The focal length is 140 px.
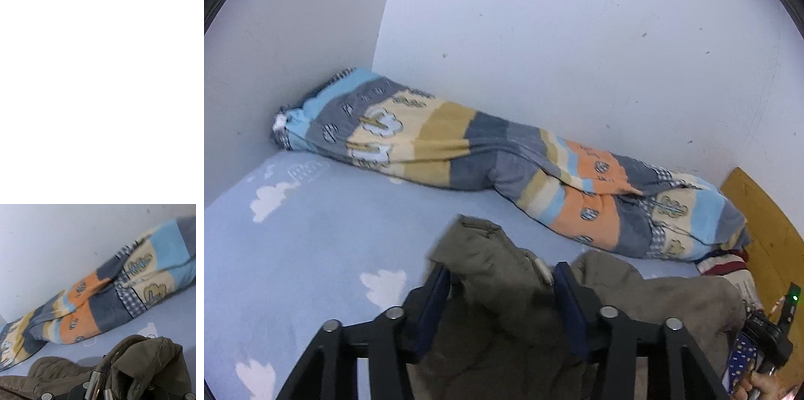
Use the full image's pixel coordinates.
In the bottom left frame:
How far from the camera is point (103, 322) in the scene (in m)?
0.457

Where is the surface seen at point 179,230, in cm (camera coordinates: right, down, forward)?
(26.6, -26.7, 36.3)

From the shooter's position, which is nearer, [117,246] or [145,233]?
[145,233]

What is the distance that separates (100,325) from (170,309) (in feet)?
0.800

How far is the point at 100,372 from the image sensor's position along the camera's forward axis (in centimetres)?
7.7

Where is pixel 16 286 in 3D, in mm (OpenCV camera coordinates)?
(-679, -151, 977)

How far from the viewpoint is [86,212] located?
71.8 cm

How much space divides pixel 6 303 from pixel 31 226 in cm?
71.4

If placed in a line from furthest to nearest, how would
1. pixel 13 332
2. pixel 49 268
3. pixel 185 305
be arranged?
pixel 49 268 > pixel 13 332 > pixel 185 305

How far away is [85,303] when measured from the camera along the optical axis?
54.0 centimetres

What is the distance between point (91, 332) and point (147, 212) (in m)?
0.794

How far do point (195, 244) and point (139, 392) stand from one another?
472 millimetres

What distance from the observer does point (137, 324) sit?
0.430 m

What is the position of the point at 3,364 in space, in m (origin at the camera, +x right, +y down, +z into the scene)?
(-0.621, 0.354, 0.637)

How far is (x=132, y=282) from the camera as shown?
463mm

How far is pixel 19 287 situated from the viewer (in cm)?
98.0

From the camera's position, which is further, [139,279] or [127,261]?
[127,261]

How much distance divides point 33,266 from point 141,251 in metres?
0.768

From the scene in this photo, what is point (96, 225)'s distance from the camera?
760 millimetres

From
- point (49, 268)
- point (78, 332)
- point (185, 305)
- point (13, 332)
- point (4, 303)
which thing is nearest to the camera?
point (185, 305)

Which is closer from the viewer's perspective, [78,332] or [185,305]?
[185,305]

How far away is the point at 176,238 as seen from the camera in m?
0.371

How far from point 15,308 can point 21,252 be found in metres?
0.509
